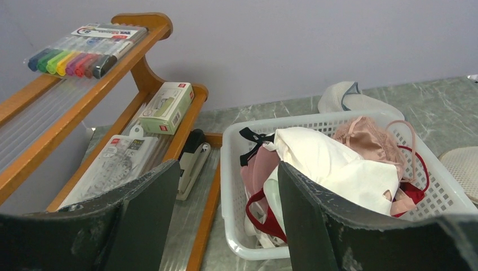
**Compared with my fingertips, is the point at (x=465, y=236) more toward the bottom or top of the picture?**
Bottom.

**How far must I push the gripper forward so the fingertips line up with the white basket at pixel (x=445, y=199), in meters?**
0.079 meters.

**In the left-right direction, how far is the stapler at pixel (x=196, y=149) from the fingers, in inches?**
Left by 3.3 inches.

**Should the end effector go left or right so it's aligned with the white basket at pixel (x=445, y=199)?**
Right.

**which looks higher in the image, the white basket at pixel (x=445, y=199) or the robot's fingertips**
The robot's fingertips.

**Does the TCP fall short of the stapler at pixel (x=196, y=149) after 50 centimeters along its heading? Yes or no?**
No.

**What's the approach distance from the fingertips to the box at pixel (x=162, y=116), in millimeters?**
197 millimeters.

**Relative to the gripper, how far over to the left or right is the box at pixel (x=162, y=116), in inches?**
Left by 4.8 inches.

